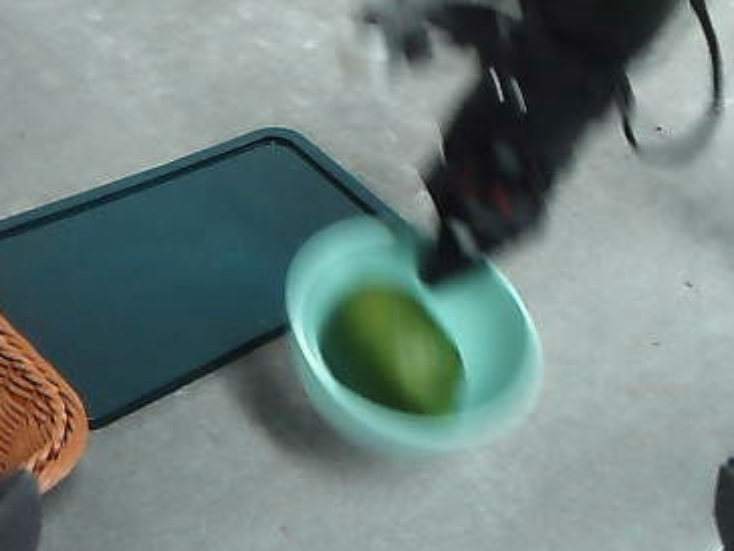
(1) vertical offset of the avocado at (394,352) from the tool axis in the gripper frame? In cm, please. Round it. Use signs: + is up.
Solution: -13
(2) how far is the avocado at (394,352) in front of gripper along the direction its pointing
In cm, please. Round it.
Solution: 31
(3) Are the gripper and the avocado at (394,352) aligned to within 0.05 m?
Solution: Nope.
